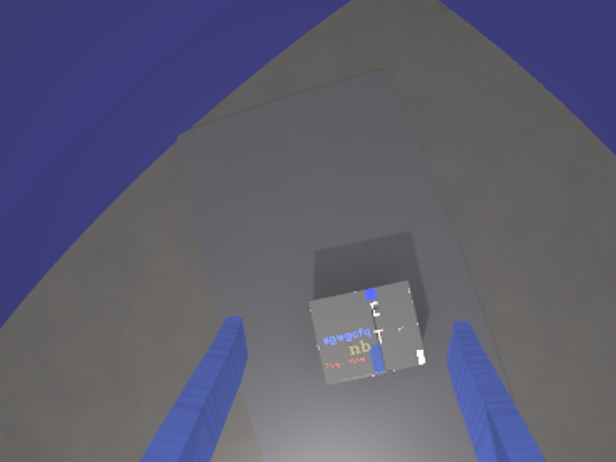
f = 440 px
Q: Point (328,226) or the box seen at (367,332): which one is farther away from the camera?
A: I think point (328,226).
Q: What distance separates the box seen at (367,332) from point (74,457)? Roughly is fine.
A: I get 37 centimetres.
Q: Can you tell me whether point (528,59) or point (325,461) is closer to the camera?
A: Looks like point (325,461).
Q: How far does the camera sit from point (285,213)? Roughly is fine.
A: Estimated at 44 centimetres.
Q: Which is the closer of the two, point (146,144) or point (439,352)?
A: Point (439,352) is in front.
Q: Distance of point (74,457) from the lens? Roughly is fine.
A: Roughly 41 centimetres.
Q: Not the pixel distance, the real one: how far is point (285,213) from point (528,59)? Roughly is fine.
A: Just about 109 centimetres.
